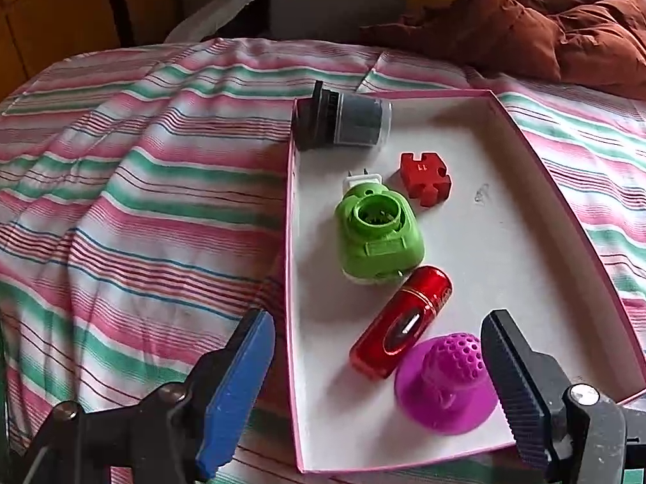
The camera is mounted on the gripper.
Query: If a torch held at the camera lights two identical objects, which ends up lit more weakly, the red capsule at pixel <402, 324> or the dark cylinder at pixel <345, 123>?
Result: the dark cylinder
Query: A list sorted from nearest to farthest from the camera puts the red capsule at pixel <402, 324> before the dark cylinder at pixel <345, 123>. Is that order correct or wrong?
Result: correct
